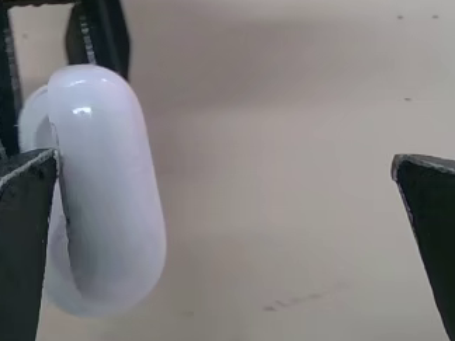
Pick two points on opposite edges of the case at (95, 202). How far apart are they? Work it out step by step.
Real size ≈ 5.1 cm
Endpoints: (72, 67), (114, 313)
Apparent size = √((114 − 72)² + (313 − 67)²) = 250 px
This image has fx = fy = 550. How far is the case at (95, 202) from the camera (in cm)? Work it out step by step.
Depth = focal length × real size / apparent size = 550 × 5.1 / 250 = 11.2 cm
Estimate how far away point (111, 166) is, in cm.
10.5
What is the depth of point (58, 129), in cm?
10.6
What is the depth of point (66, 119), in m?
0.106
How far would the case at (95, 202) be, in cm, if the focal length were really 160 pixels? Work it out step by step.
Depth = focal length × real size / apparent size = 160 × 5.1 / 250 = 3.3 cm
